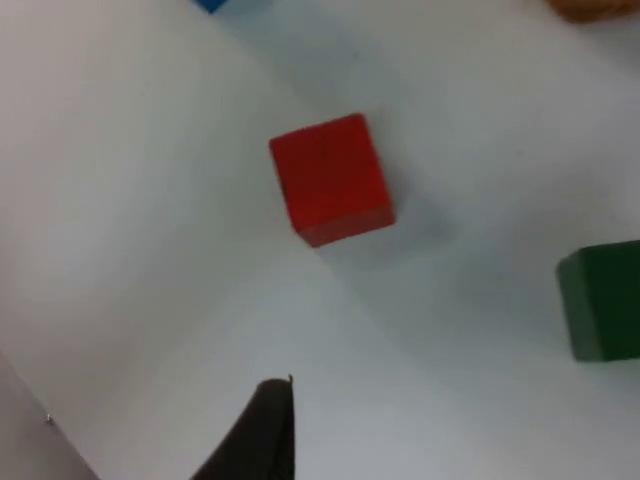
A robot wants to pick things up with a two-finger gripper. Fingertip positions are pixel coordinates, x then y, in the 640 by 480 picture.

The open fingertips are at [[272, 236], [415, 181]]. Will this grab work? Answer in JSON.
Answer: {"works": true}

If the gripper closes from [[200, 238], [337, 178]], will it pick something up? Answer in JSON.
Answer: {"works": false, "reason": "finger_hits_object"}

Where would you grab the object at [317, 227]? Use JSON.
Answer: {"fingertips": [[271, 208], [402, 169]]}

